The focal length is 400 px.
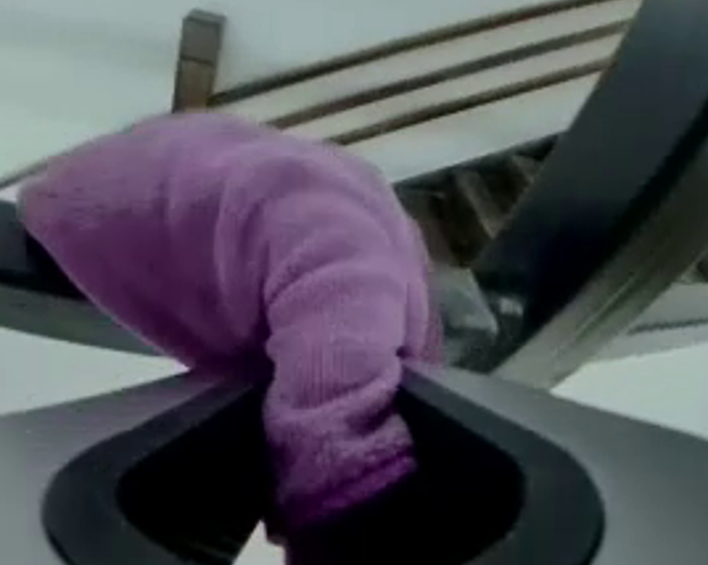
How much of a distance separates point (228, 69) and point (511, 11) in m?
1.168

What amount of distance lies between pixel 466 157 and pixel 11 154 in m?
2.196

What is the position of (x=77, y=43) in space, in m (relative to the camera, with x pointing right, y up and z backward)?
(-1.114, 0.881, -1.173)

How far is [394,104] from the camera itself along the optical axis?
1516 millimetres

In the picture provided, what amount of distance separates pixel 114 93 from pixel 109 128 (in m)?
0.168

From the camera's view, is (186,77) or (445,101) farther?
(445,101)

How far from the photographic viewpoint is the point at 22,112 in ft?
4.378

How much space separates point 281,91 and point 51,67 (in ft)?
3.298

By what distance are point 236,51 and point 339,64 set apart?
408mm

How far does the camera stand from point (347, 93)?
145.8 centimetres

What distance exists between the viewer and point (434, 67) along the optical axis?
1.420m

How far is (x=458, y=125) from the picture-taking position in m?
1.628

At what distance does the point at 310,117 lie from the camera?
150.5cm

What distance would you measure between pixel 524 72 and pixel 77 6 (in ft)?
6.190

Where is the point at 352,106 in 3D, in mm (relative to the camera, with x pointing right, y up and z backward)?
(-1, 702, -1495)

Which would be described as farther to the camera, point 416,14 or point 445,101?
point 445,101

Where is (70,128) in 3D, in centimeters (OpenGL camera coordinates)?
(-126.9, 61.3, -142.7)

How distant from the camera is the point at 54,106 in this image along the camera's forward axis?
134.6cm

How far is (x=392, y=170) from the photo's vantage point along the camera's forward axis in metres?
1.754

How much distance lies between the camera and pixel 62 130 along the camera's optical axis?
4.686 feet
